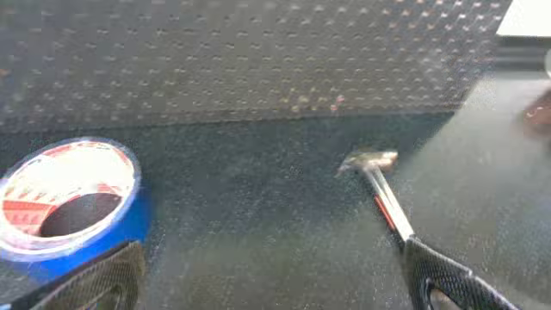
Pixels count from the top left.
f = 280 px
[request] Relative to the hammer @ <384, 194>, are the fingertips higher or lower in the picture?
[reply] In the picture, the fingertips appear lower than the hammer @ <384, 194>.
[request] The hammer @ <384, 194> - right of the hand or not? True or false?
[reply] true
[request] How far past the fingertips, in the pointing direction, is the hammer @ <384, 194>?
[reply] Around 17.5 centimetres forward.
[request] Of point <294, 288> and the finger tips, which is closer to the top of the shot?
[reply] The finger tips are nearer the top of the shot than point <294, 288>.
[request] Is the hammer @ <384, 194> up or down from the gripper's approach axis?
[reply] It's down.
